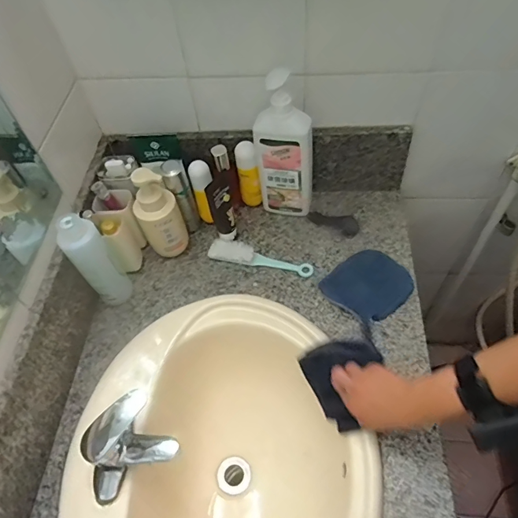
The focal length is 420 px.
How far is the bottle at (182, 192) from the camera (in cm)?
81.1
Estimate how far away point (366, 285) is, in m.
0.762
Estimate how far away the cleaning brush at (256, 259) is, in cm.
81.6
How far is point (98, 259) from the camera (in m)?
0.691
